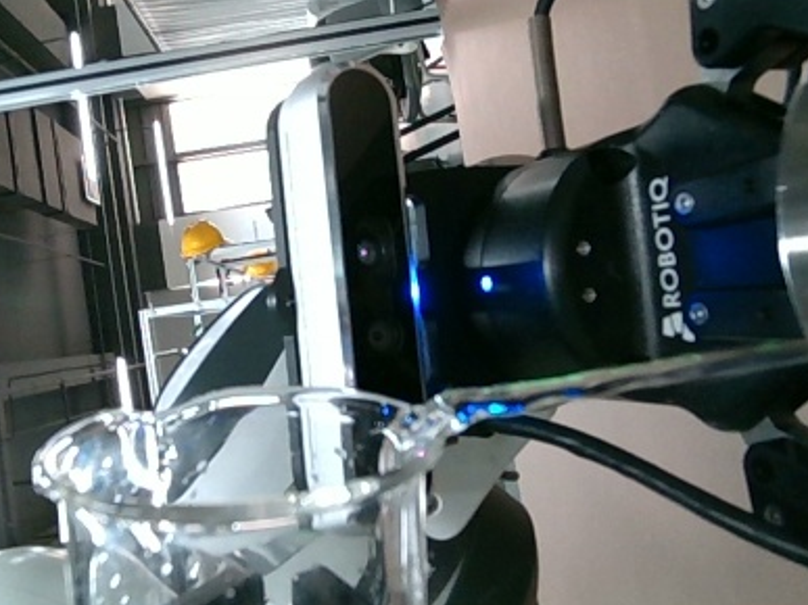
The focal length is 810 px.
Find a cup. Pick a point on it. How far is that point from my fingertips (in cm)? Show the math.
Where the fingertips would meet: at (285, 574), depth ≈ 16.4 cm
Cup: at (247, 543), depth ≈ 9.7 cm
Ahead = object depth − fingertip depth = 9.7 − 16.4 = -6.7 cm
Right of the fingertips ≈ 0.0 cm
Down from the fingertips ≈ -2.8 cm
Straight-line distance = √(ahead² + right² + down²) = √((-6.7)² + 0.0² + (-2.8)²) = 7.3 cm
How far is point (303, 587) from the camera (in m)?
0.10
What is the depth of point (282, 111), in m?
0.23
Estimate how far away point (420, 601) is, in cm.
10.7
